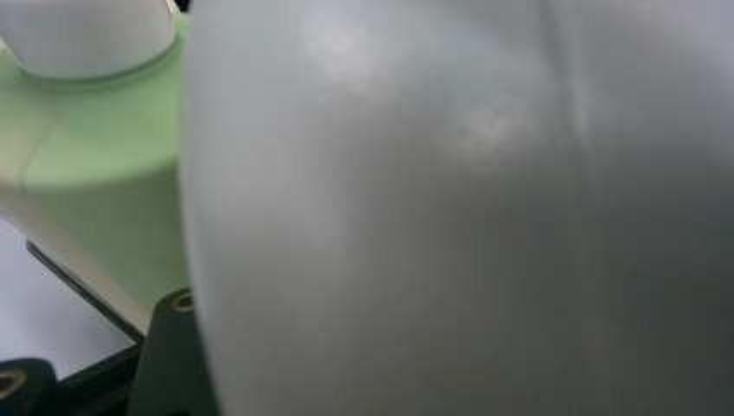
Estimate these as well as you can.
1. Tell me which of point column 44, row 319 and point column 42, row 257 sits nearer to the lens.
Point column 42, row 257
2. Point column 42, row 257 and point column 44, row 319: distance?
88 millimetres
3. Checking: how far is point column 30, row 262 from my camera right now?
268 millimetres
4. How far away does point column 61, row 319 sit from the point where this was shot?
243 millimetres
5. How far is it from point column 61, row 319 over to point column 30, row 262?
59 millimetres
